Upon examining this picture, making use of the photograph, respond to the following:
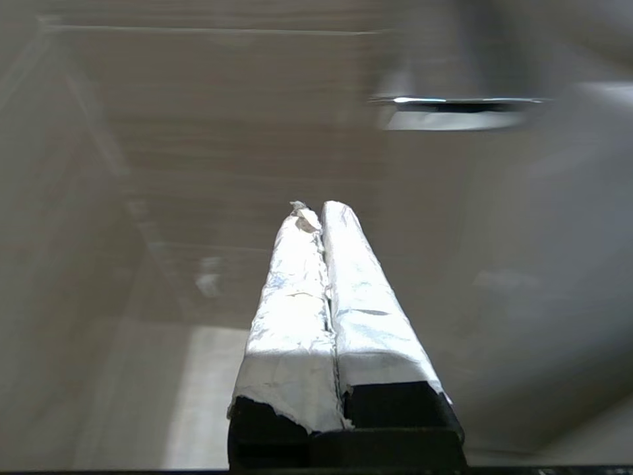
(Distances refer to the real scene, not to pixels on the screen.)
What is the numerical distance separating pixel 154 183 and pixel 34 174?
0.156 metres

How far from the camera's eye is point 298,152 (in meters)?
0.448

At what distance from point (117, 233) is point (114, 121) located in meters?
0.150

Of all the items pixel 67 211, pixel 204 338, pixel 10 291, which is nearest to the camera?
pixel 10 291

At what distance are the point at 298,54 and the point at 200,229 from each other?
295mm

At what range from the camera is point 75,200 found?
0.417 meters

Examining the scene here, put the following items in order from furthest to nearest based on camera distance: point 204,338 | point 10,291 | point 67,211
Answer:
point 204,338 → point 67,211 → point 10,291

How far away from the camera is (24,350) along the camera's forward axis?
34.8 centimetres

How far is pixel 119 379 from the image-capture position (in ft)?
1.797

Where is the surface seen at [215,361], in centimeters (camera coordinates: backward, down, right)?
(-81.1, 24.0, -19.7)

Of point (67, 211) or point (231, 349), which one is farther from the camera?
point (231, 349)

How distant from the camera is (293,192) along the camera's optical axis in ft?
1.629

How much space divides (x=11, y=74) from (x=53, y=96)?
51 mm

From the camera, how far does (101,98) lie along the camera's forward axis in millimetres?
401

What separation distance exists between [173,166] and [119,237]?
0.124 m

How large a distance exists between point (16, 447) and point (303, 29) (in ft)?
1.403

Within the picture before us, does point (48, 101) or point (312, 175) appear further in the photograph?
point (312, 175)

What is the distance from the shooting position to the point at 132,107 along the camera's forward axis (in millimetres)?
410

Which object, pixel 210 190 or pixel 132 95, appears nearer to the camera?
pixel 132 95

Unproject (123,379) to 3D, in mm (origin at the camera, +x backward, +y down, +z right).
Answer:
(-551, 192, -261)

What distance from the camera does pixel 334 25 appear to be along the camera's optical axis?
1.105 ft

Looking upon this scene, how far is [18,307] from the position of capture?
0.338 metres

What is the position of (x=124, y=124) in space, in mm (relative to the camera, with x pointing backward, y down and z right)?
(-427, -118, -200)
